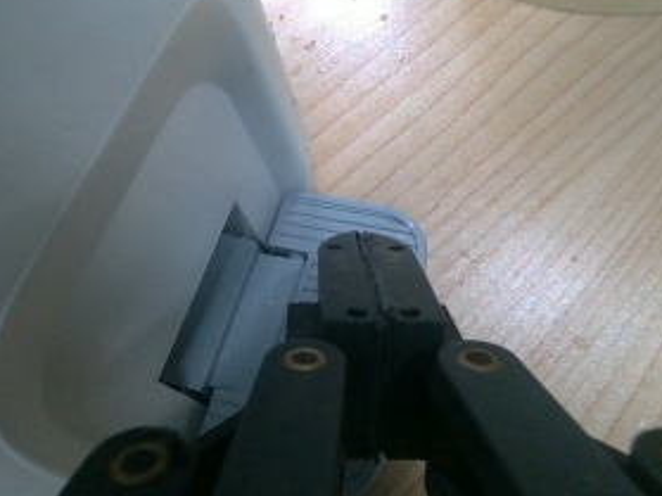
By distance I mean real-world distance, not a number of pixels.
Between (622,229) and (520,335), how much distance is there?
0.04 meters

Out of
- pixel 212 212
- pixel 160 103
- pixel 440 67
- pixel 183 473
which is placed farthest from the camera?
pixel 440 67

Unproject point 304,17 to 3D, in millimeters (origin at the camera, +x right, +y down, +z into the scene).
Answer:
(-9, -82, 182)

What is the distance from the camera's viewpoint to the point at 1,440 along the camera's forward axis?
0.196ft

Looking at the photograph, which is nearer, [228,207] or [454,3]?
[228,207]

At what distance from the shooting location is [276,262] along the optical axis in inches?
4.19

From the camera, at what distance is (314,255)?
0.11 m

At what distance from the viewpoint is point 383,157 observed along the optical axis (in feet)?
0.48

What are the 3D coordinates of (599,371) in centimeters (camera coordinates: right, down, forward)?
(5.5, 2.6, 10.9)

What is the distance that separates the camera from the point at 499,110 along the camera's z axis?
5.70 inches

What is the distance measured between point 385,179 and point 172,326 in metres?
0.07

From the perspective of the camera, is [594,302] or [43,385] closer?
[43,385]

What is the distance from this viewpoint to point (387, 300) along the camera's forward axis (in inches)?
3.20

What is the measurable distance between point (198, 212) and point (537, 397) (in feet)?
0.21

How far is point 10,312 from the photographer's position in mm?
57

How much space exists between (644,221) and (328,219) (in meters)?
0.07

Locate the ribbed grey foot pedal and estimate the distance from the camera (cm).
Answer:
[364,219], 11.3 cm

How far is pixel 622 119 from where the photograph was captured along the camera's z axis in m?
0.14
